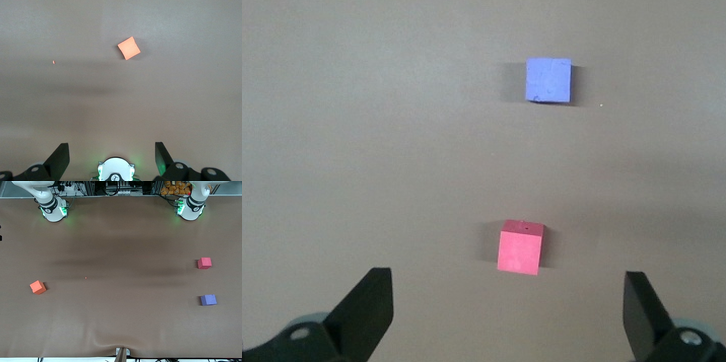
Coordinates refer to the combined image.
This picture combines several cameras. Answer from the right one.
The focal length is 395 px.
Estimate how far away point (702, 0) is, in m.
0.576
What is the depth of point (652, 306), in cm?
12.4
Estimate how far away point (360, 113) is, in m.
0.625
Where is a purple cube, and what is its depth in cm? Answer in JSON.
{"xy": [549, 82], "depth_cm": 54.7}
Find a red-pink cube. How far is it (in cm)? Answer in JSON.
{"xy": [520, 247], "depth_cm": 56.8}
